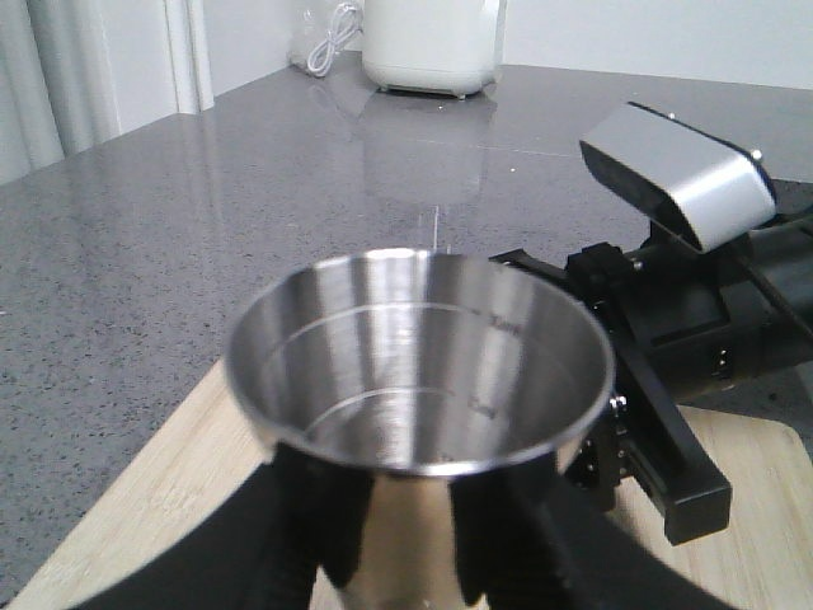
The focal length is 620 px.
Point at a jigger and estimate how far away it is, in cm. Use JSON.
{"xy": [404, 375], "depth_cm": 11.6}
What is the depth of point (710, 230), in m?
0.196
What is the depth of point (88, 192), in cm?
55.3
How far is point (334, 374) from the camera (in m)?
0.109
